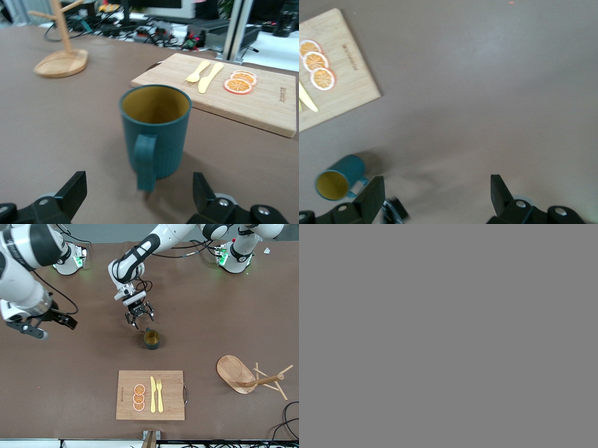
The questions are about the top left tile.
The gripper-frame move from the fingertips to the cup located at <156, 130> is 2 centimeters to the right, 4 centimeters up and 2 centimeters forward.
